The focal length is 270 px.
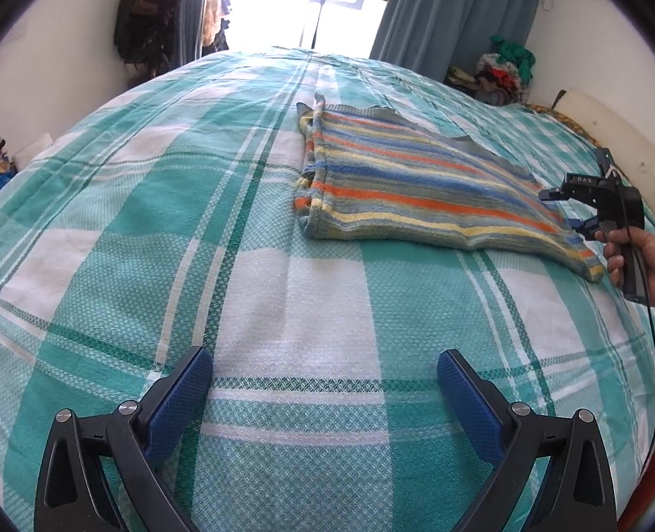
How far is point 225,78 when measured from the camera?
38.0 cm

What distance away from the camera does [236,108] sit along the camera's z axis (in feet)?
0.863

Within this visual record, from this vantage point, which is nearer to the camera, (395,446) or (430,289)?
(395,446)

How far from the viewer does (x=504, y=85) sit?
1.357 metres

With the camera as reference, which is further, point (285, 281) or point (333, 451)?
point (285, 281)

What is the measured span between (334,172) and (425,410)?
16.0 cm

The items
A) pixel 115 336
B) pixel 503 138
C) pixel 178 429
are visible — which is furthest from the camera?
pixel 503 138

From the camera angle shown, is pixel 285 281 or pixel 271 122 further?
pixel 271 122

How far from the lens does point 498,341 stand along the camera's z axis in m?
0.112

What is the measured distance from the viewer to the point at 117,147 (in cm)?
18.2

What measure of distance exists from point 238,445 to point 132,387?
0.148ft

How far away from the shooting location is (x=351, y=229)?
0.479 ft

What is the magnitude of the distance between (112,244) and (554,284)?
29.4 cm

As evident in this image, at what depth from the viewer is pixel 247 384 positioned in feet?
0.279

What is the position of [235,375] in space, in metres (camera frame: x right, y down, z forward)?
(-0.033, 0.039, 0.087)

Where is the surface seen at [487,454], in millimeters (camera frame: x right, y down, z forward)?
(48, 56, 55)

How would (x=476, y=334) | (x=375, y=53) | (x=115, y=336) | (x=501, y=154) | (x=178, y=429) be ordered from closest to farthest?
(x=178, y=429) < (x=115, y=336) < (x=476, y=334) < (x=501, y=154) < (x=375, y=53)

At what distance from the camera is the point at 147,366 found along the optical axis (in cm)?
7.9

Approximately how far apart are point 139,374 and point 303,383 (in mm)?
63

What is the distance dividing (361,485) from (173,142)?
26.6 cm

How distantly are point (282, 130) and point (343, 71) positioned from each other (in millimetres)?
528

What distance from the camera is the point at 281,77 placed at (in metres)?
0.418

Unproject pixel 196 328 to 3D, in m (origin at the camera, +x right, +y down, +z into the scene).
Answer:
(-0.052, 0.025, 0.096)
